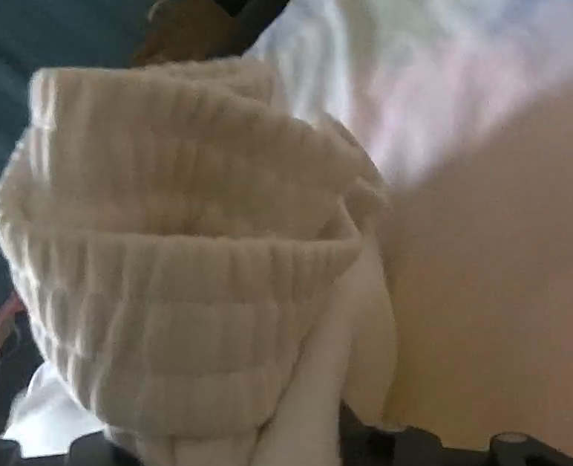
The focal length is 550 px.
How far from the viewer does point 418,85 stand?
0.251m

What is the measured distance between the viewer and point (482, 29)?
0.227m

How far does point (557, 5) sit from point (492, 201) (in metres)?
0.094

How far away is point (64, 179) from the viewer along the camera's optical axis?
89 mm

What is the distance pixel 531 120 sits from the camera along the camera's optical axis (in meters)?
0.176

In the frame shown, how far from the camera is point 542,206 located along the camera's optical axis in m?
0.155

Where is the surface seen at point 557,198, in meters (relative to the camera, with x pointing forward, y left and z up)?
(0.151, -0.081, 0.012)

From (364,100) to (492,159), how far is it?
0.116m

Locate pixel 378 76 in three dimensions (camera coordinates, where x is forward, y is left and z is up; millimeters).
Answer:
(288, -50, 85)

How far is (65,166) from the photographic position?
0.293 feet

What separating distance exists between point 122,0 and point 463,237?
1.596 meters

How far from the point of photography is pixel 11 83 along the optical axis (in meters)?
1.349

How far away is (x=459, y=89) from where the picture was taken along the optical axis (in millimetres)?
221

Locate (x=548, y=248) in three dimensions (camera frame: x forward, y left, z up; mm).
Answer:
(146, -75, -3)

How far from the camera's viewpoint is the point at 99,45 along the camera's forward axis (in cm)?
147.9
